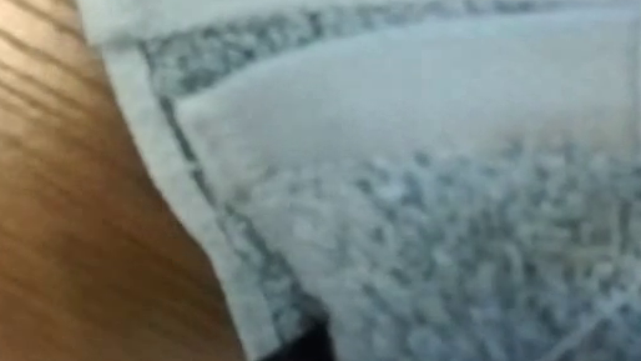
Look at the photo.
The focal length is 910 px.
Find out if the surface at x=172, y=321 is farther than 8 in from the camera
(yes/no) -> no
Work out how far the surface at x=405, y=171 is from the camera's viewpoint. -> 4.9 in
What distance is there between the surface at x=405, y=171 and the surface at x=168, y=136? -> 1.3 in
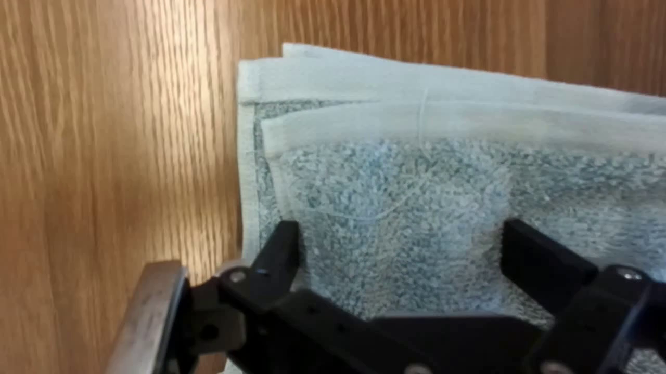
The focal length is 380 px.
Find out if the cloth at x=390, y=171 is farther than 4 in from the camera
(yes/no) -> yes
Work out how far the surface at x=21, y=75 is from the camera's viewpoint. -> 5.8 in
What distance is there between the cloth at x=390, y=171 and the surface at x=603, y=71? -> 3.8 in
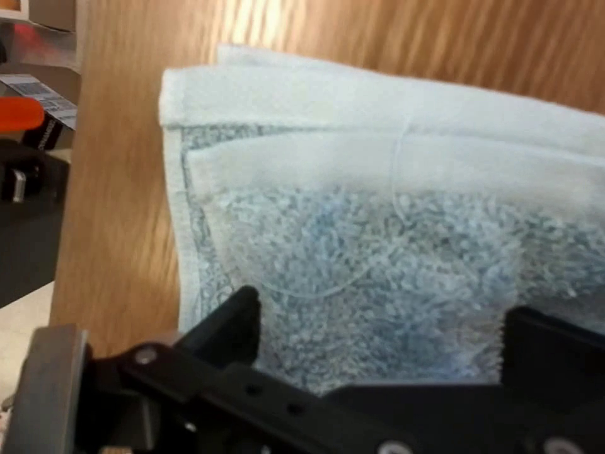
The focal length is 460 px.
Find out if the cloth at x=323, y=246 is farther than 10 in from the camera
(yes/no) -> no
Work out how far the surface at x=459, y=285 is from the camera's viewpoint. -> 5.1 in
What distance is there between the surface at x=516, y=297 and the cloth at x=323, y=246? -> 2.2 in
